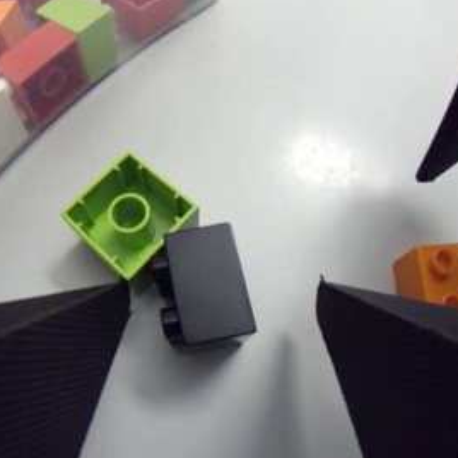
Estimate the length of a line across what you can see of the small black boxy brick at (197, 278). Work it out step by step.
Real size: about 3.1 cm
Edges: (186, 228), (213, 343)
Size in pixels = sqrt((213 - 186)^2 + (343 - 228)^2) = 118 px
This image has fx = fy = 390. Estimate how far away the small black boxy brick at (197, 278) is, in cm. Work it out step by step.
Distance from the camera = focal length * real size / size in pixels = 390 * 3.1 / 118 = 10.2 cm
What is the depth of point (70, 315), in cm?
7.1
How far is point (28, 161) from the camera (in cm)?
14.8
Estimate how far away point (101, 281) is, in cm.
12.8
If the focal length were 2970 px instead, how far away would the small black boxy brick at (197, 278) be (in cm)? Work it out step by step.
Distance from the camera = focal length * real size / size in pixels = 2970 * 3.1 / 118 = 78.0 cm
